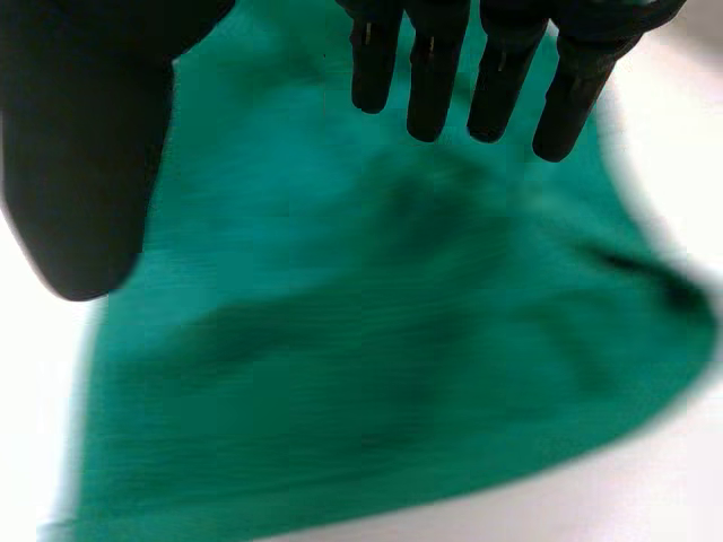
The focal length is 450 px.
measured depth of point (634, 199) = 13.1 in.
